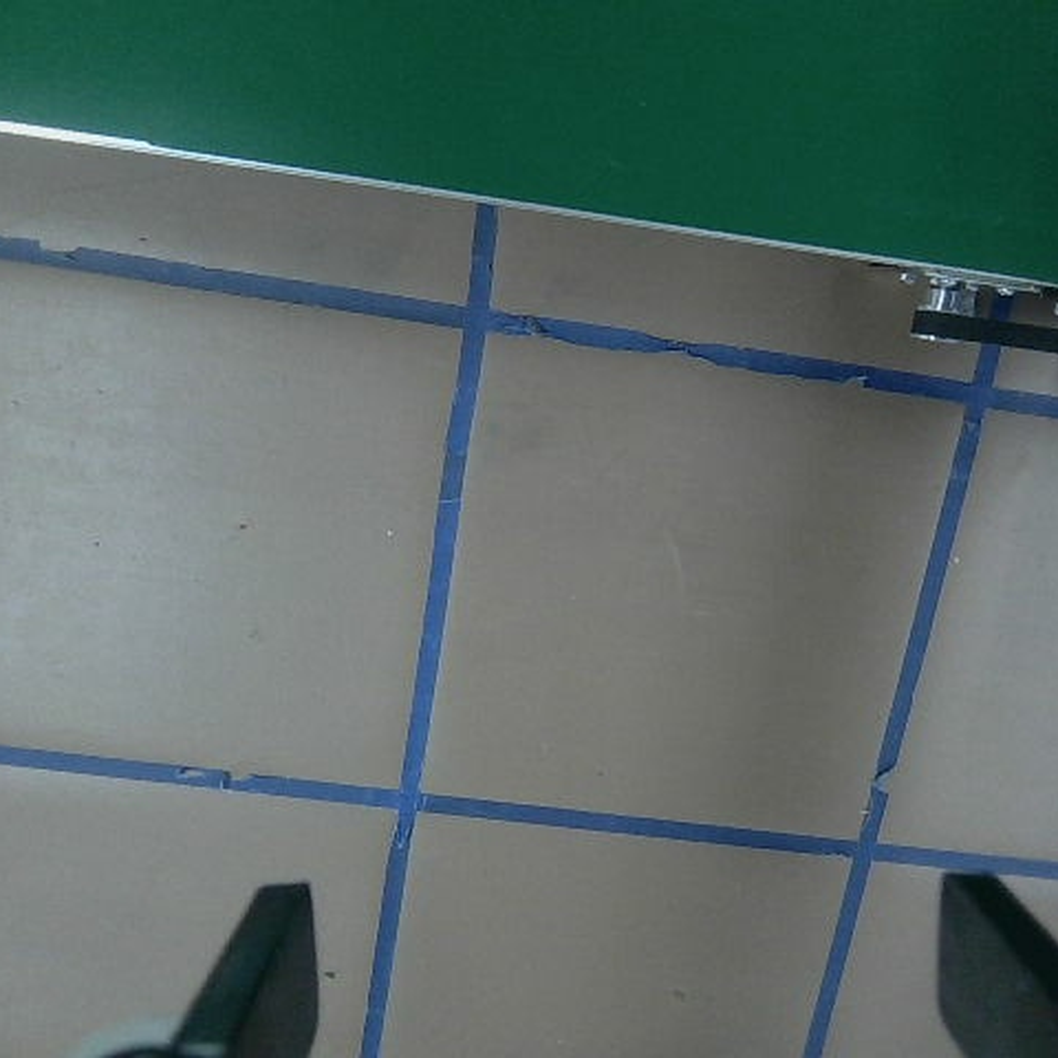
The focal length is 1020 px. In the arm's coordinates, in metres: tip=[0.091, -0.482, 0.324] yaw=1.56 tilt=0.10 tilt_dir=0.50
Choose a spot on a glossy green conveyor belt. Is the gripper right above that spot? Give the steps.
Glossy green conveyor belt: pixel (1012, 137)
Going straight down, the gripper lands at: (539, 532)
Gap right in the image ≈ 0.178 m
Gap up in the image ≈ 0.161 m
Image right, in the arm's axes = (cos(yaw), sin(yaw)) = (cos(1.56), sin(1.56)) = (0.011, 1.000)
Image up, in the arm's axes = (-sin(yaw), cos(yaw)) = (-1.000, 0.011)
Move = gap right × image right + gap up × image up = 0.178 × (0.011, 1.000) + 0.161 × (-1.000, 0.011) = (-0.159, 0.180) m
Target = tip + move = (0.091, -0.482) + (-0.159, 0.180) = (-0.068, -0.302) m
Length of the move = √((-0.159)² + 0.180²) = 0.240 m
Lined up (within 0.02 m)? 0.240 ≥ 0.02, so no
